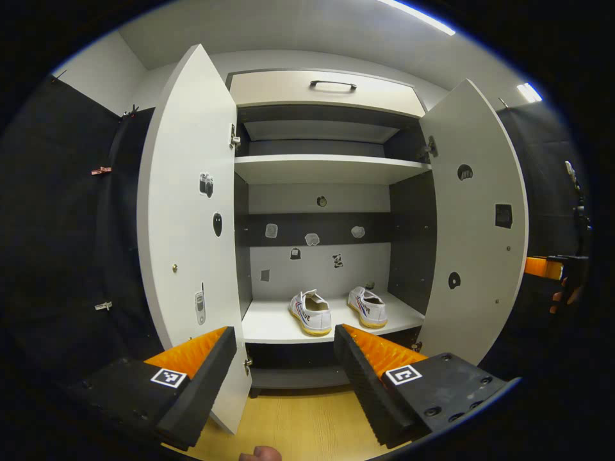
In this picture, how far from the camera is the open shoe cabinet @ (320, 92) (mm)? approximately 387 mm
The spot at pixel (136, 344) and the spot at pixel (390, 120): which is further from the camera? the spot at pixel (136, 344)
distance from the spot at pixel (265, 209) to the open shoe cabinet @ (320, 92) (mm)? approximately 446 mm
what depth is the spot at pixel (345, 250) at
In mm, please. approximately 699 mm
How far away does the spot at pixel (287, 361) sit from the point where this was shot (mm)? approximately 517 mm
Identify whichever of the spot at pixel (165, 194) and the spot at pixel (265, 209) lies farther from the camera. the spot at pixel (265, 209)
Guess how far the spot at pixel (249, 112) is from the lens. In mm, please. approximately 417 mm
